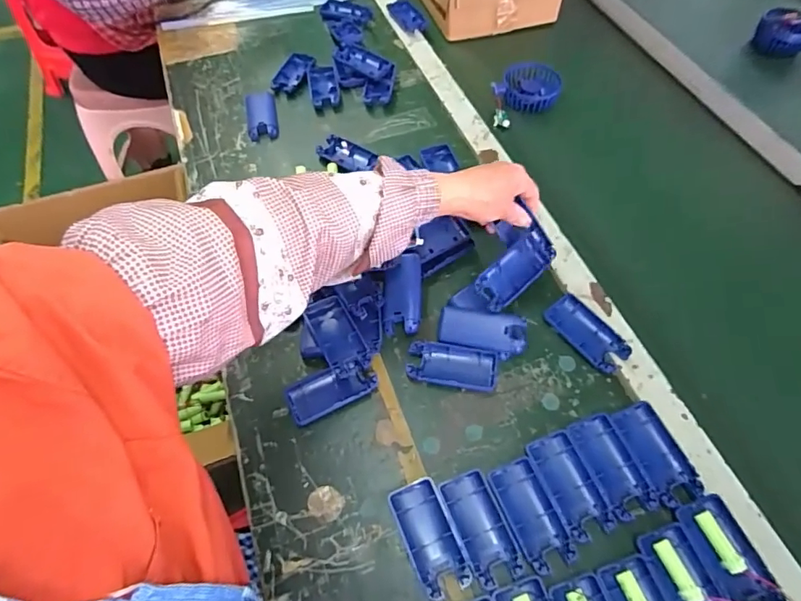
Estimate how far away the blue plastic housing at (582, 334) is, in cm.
53.8
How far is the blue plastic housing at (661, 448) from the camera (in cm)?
47.7
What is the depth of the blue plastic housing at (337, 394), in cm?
51.3
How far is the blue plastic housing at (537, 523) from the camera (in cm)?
45.2
